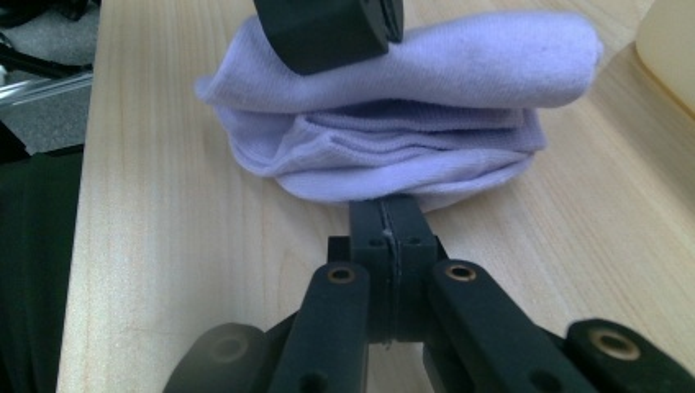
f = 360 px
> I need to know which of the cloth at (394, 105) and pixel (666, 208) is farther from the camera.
pixel (666, 208)
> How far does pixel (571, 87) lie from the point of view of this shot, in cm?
7.9 cm
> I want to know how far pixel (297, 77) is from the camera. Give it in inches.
3.2 in
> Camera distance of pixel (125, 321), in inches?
4.2 in
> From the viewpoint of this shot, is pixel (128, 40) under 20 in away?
yes
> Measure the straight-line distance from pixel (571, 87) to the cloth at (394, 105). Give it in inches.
1.6 in
